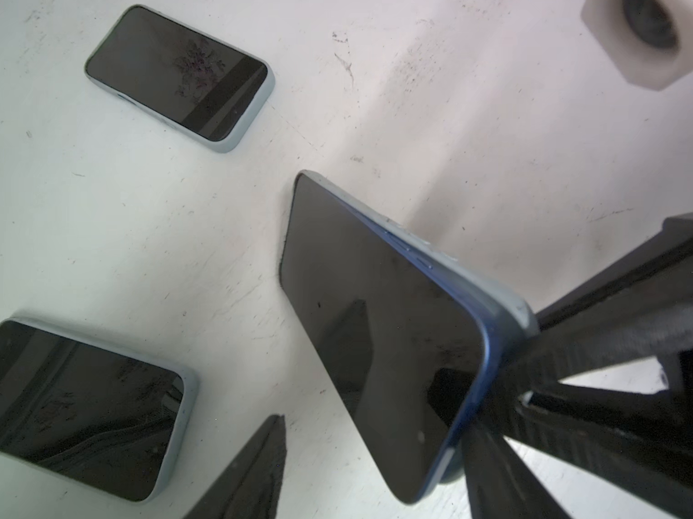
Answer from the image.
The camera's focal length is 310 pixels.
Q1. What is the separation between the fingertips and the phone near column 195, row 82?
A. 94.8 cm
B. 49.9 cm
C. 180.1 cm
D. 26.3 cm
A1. D. 26.3 cm

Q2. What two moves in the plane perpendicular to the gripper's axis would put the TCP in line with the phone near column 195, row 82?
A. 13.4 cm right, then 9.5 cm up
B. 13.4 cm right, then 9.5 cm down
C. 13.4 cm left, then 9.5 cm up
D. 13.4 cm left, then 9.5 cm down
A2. C. 13.4 cm left, then 9.5 cm up

